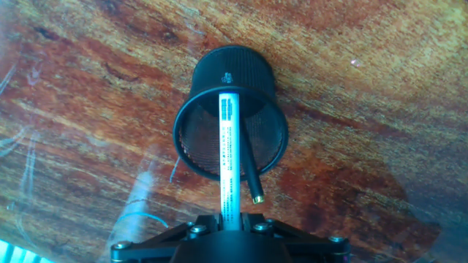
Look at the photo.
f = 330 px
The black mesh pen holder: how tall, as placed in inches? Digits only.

4.1

